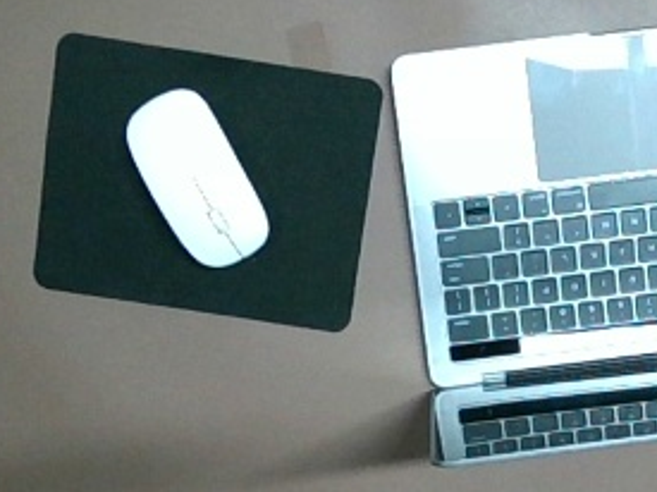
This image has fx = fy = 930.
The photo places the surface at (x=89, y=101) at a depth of 62.0 cm.
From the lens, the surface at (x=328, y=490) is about 61.0 cm away.
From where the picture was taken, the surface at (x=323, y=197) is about 60.6 cm away.
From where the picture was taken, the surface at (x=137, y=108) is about 61.7 cm away.
